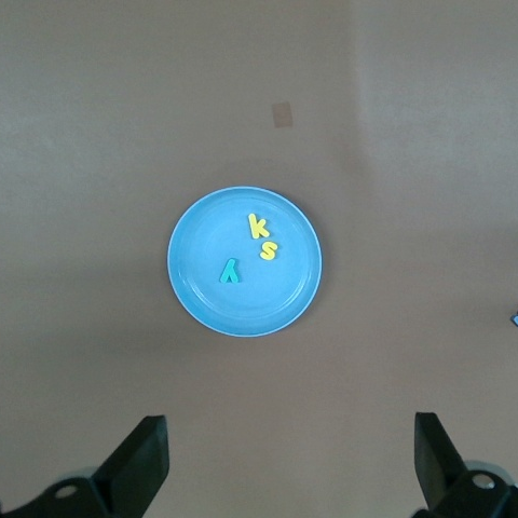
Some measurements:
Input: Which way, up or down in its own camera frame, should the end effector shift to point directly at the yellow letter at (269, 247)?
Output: up
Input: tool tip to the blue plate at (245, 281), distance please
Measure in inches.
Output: 16.2 inches
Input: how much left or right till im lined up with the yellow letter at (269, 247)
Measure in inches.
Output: 2.2 inches left
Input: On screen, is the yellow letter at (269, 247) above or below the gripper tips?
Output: above
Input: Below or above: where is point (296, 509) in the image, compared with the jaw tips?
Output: below
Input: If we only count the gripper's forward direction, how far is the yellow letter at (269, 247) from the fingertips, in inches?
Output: 15.6 inches
